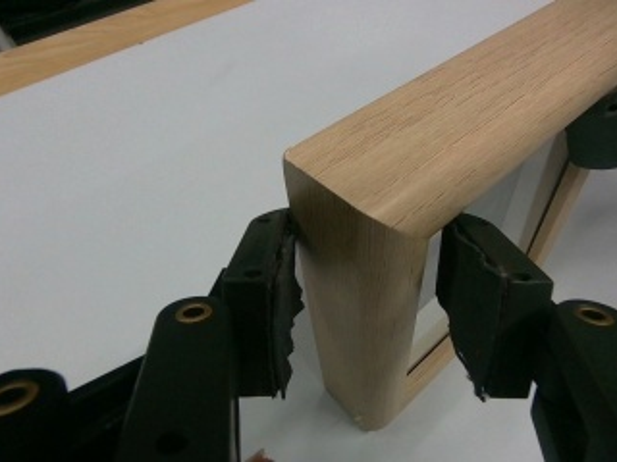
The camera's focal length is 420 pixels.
measured depth of pixel (467, 102) ... 9 cm.
measured depth of pixel (361, 128) ... 9 cm.
measured depth of pixel (191, 33) ... 34 cm.
measured depth of pixel (326, 270) ... 9 cm.
measured depth of pixel (504, 89) ... 9 cm.
measured depth of pixel (400, 280) ... 8 cm.
est. distance pixel (338, 102) to pixel (504, 89) ... 20 cm.
